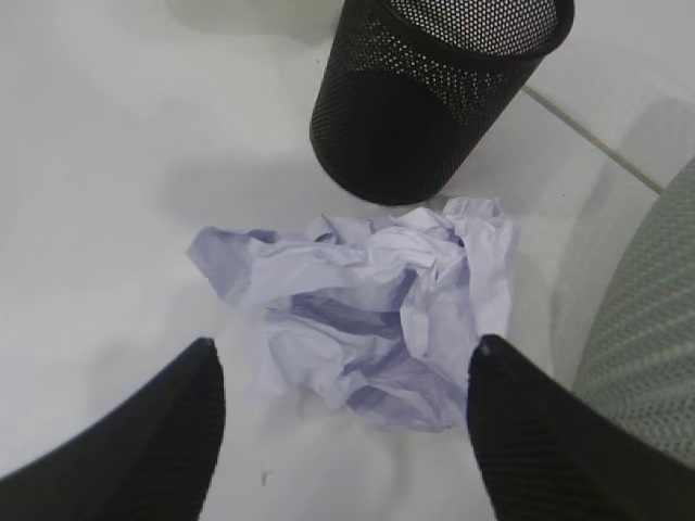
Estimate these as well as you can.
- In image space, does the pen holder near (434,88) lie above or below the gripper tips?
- The pen holder near (434,88) appears above the gripper tips in the image.
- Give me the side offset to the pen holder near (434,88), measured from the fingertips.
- That's 34 mm to the right.
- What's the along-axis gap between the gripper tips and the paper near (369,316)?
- Something like 70 mm.
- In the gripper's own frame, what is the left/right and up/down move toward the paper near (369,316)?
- Move the gripper 11 mm to the right and 35 mm down.
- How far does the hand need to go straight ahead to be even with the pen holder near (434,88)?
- The pen holder near (434,88) is 93 mm ahead.
